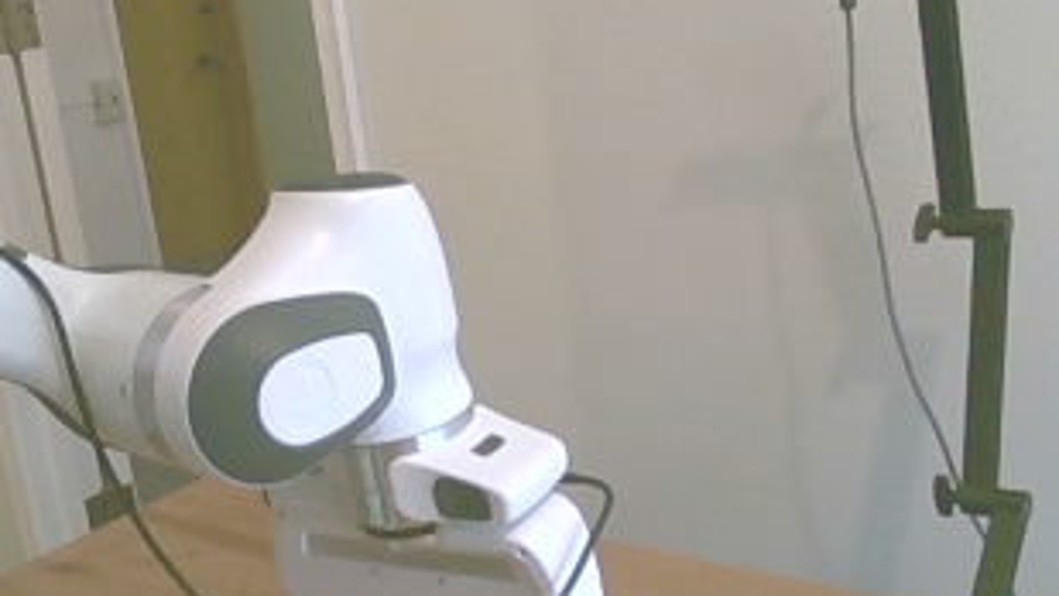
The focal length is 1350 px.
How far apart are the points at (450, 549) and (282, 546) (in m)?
0.119
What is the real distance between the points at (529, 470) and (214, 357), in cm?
17.4
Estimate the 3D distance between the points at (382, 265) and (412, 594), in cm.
19.3
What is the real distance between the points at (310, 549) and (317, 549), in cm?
0.5
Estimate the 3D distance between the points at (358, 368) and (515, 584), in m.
0.150
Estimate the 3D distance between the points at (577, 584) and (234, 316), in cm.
22.3
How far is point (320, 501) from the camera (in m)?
0.747
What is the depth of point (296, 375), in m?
0.604
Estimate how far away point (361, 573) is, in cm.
74.8
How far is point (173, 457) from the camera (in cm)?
63.0
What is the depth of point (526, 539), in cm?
66.4
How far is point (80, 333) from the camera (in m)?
0.665
